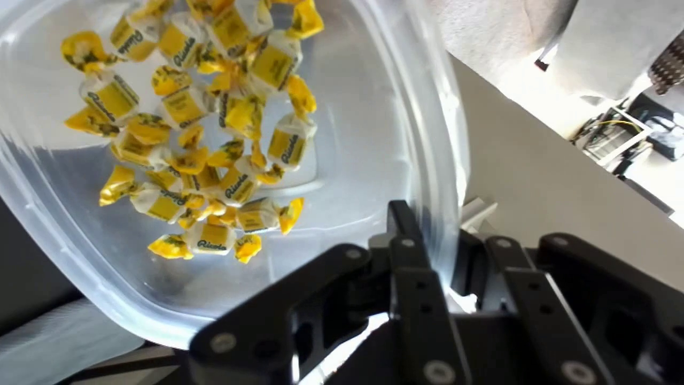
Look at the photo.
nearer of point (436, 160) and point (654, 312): point (654, 312)
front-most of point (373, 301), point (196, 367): point (196, 367)
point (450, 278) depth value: 5.5 in
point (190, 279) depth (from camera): 8.8 in
